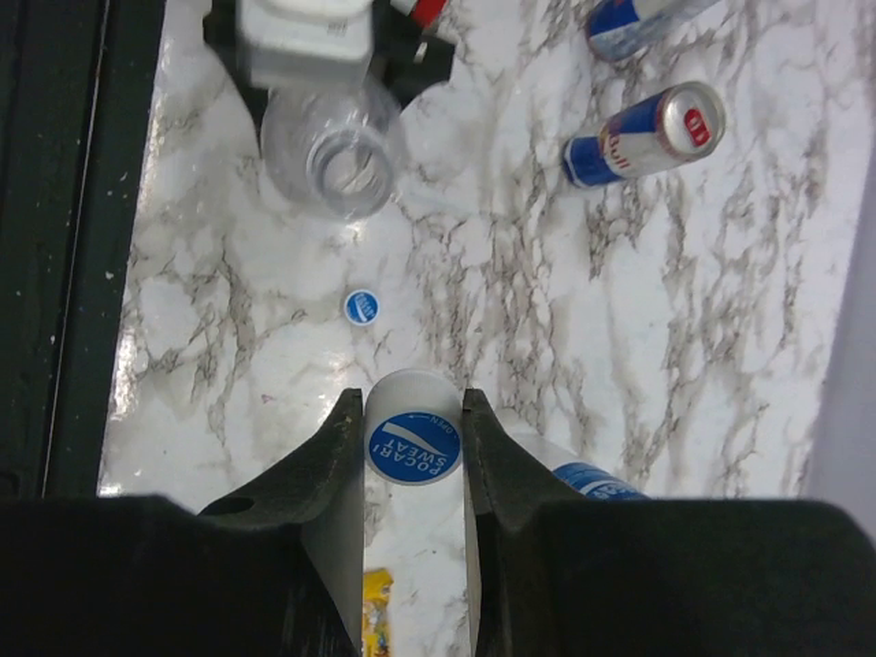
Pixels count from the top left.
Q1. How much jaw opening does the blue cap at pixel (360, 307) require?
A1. 0.026 m

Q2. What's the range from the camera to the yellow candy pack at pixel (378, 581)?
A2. 0.449 m

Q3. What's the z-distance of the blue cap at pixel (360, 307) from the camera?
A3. 0.419 m

